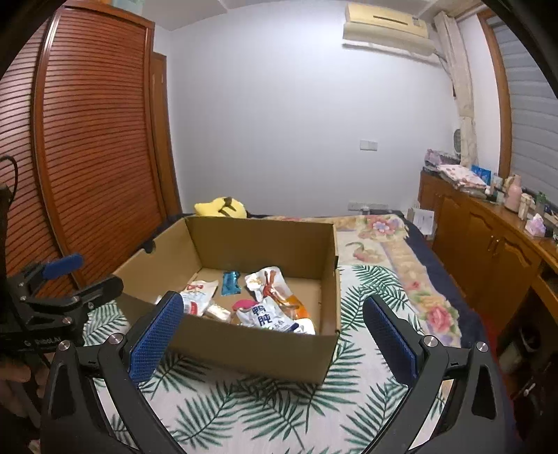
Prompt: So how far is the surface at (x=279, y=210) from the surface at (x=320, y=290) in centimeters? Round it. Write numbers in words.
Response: one hundred eighty-one centimetres

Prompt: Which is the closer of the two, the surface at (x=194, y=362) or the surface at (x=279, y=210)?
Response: the surface at (x=194, y=362)

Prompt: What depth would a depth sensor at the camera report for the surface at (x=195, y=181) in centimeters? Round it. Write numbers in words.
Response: two hundred sixteen centimetres

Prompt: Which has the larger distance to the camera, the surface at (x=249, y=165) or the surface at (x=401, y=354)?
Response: the surface at (x=249, y=165)

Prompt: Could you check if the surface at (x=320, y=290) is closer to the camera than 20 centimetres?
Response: nope

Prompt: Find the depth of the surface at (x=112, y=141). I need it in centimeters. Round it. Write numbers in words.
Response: seventy-three centimetres

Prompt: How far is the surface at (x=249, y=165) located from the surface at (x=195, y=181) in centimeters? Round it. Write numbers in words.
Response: sixty-four centimetres

